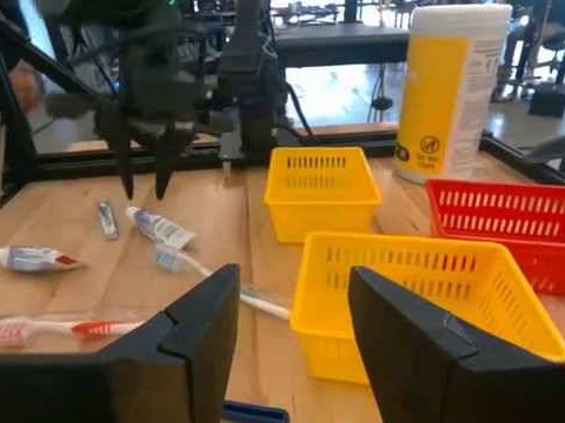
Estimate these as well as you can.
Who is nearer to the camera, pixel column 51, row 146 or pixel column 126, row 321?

Pixel column 126, row 321.

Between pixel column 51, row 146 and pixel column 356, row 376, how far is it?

23.5 in.

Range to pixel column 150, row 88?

12.8 in.

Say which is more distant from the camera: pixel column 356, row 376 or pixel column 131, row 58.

Pixel column 131, row 58.

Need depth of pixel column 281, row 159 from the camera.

19.6 in.

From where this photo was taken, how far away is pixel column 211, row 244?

16.1 in.

